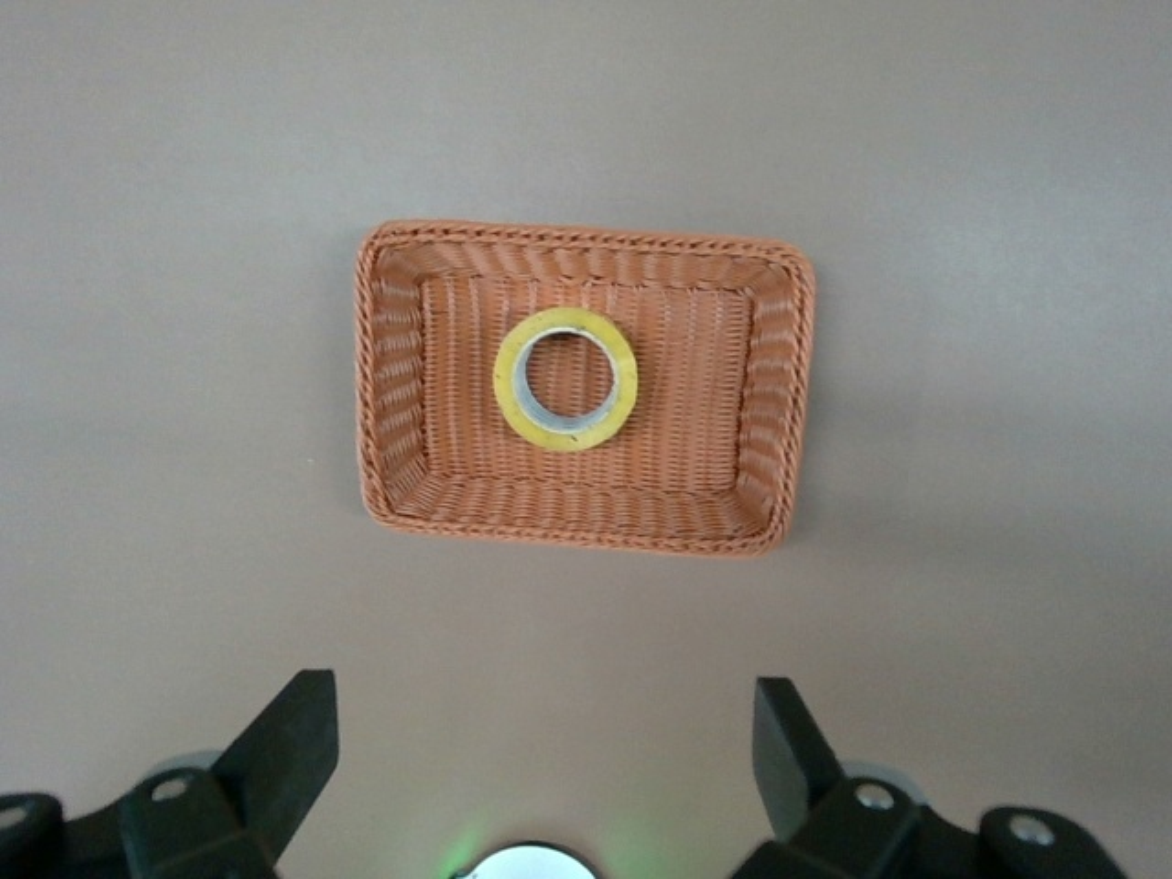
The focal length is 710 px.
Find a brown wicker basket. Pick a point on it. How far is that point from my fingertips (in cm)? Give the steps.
Where the fingertips would meet: pixel (547, 715), depth ≈ 16.4 cm
Brown wicker basket: pixel (698, 475), depth ≈ 61.5 cm
Ahead = object depth − fingertip depth = 61.5 − 16.4 = 45.1 cm
Right of the fingertips ≈ 10.3 cm
Down from the fingertips ≈ -3.8 cm
Distance = √(ahead² + right² + down²) = √(45.1² + 10.3² + (-3.8)²) = 46.4 cm
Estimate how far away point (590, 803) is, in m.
0.69
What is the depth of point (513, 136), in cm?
56.6
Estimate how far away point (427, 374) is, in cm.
60.8
